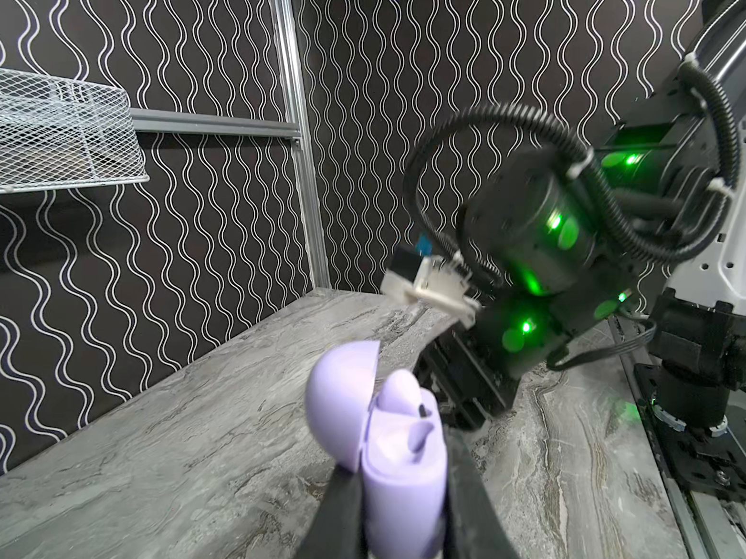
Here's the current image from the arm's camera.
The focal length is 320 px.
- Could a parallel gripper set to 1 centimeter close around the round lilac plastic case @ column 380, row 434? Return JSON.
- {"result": false}
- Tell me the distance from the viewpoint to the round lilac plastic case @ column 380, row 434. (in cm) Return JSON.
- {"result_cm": 7.4}
